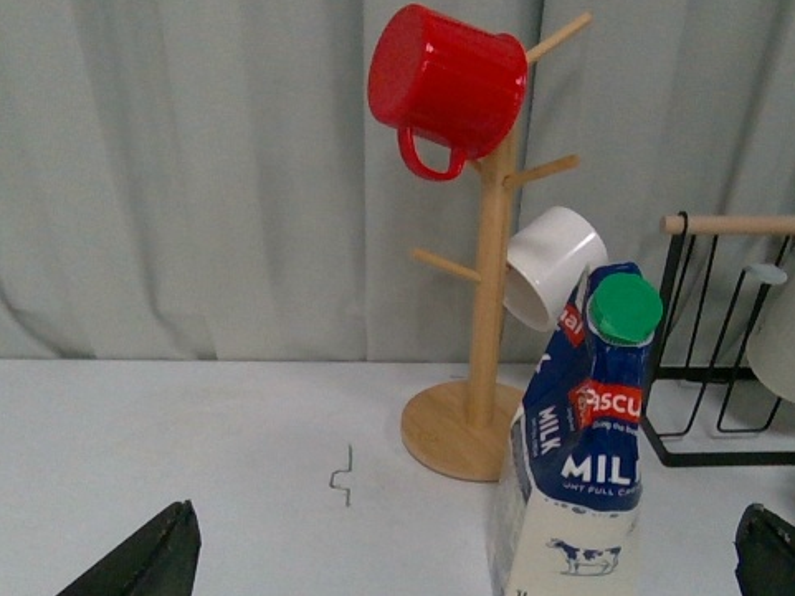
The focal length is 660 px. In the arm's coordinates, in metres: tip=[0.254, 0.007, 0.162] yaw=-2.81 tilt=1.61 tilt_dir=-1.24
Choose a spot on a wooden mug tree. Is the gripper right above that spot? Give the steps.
Wooden mug tree: at (455, 421)
Spot straight below the gripper: below the image
Offset right in the image ≈ 0.046 m
Offset up in the image ≈ 0.370 m
Image right, in the arm's axes = (cos(yaw), sin(yaw)) = (cos(-2.81), sin(-2.81)) = (-0.946, -0.326)
Image up, in the arm's axes = (-sin(yaw), cos(yaw)) = (0.326, -0.946)
Move = offset right × image right + offset up × image up = 0.046 × (-0.946, -0.326) + 0.370 × (0.326, -0.946) = (0.077, -0.365) m
New position = tip + move = (0.254, 0.007) + (0.077, -0.365) = (0.331, -0.358) m
Distance to move = √(0.077² + (-0.365)²) = 0.373 m
Lined up (within 0.02 m)? 0.373 ≥ 0.02, so no
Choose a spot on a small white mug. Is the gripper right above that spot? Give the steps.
Small white mug: at (551, 251)
Spot straight below the gripper: below the image
Offset right in the image ≈ 0.103 m
Offset up in the image ≈ 0.363 m
Image right, in the arm's axes = (cos(yaw), sin(yaw)) = (cos(-2.81), sin(-2.81)) = (-0.946, -0.326)
Image up, in the arm's axes = (-sin(yaw), cos(yaw)) = (0.326, -0.946)
Move = offset right × image right + offset up × image up = 0.103 × (-0.946, -0.326) + 0.363 × (0.326, -0.946) = (0.021, -0.377) m
New position = tip + move = (0.254, 0.007) + (0.021, -0.377) = (0.275, -0.370) m
Distance to move = √(0.021² + (-0.377)²) = 0.378 m
Lined up (within 0.02 m)? 0.378 ≥ 0.02, so no
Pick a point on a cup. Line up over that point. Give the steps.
Cup: at (448, 80)
Spot straight below the gripper: below the image
Offset right in the image ≈ 0.020 m
Offset up in the image ≈ 0.301 m
Image right, in the arm's axes = (cos(yaw), sin(yaw)) = (cos(-2.81), sin(-2.81)) = (-0.946, -0.326)
Image up, in the arm's axes = (-sin(yaw), cos(yaw)) = (0.326, -0.946)
Move = offset right × image right + offset up × image up = 0.020 × (-0.946, -0.326) + 0.301 × (0.326, -0.946) = (0.079, -0.291) m
New position = tip + move = (0.254, 0.007) + (0.079, -0.291) = (0.333, -0.284) m
Distance to move = √(0.079² + (-0.291)²) = 0.302 m
Lined up to begin with (within 0.02 m)? 0.302 ≥ 0.02, so no
